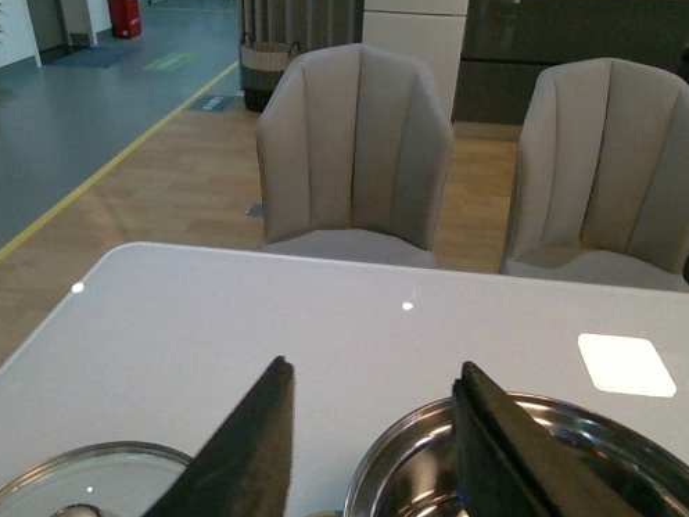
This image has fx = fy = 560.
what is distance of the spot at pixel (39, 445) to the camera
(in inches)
Depth: 20.4 inches.
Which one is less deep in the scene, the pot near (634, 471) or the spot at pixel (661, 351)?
It's the pot near (634, 471).
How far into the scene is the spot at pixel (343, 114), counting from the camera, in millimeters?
The camera is 1410 millimeters from the spot at pixel (343, 114).
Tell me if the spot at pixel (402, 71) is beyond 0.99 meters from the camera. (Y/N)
Y
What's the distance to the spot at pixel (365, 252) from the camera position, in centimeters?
142.6 centimeters, roughly.
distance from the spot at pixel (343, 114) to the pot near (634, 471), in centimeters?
Approximately 117.9 centimeters.
